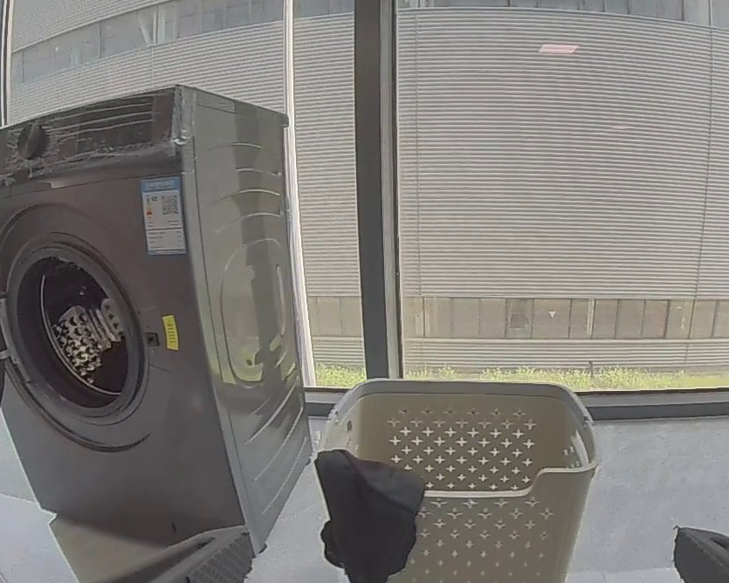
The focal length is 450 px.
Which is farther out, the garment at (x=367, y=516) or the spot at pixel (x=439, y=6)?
the spot at pixel (x=439, y=6)

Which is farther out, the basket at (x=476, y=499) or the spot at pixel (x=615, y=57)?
the spot at pixel (x=615, y=57)

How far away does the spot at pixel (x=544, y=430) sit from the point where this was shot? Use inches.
27.9 in

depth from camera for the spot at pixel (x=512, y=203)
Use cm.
111.1 cm

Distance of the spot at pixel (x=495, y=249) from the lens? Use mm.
1149 mm

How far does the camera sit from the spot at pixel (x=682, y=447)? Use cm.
97.8 cm

